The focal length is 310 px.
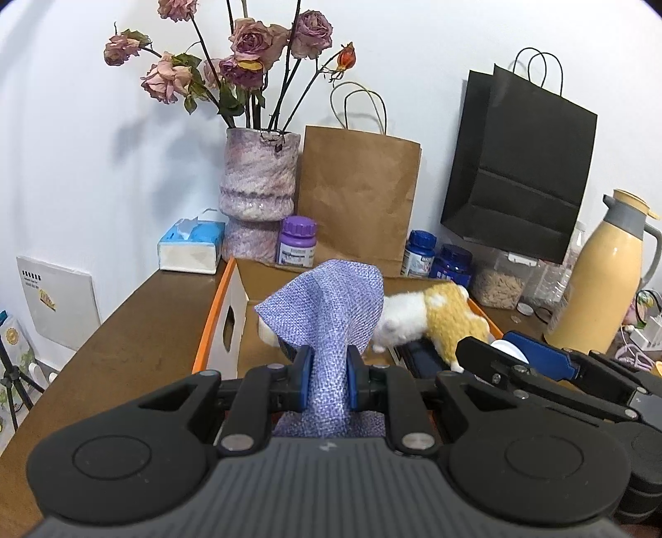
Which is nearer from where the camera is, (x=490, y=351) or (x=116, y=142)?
(x=490, y=351)

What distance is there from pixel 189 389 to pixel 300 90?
1.862 feet

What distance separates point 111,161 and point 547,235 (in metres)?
0.954

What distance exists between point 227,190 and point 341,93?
10.97 inches

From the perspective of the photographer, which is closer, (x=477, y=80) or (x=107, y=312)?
(x=477, y=80)

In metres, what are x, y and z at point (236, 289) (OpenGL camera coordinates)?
(-0.117, -0.016, -0.380)

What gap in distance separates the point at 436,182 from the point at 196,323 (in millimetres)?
503

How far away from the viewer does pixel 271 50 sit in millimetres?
313

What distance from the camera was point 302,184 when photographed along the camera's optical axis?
1.763ft

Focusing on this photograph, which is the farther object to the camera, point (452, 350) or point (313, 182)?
point (313, 182)

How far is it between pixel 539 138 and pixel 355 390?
56.9 centimetres

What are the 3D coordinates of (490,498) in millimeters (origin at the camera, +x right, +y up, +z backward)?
(28, -39, -38)

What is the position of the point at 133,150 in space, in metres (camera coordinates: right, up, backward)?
(-0.436, 0.282, -0.547)

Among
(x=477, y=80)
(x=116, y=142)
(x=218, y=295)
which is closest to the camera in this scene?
(x=218, y=295)

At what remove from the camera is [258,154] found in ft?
1.435

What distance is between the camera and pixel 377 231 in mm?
534

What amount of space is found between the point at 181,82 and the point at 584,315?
0.719 meters

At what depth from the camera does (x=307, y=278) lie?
182 millimetres

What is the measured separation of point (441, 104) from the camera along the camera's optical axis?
50.6cm

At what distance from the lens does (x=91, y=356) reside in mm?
269

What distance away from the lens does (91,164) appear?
55.3 centimetres

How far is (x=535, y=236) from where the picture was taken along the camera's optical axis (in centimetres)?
48.8

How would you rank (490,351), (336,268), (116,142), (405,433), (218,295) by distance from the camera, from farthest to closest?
(116,142) → (218,295) → (336,268) → (490,351) → (405,433)
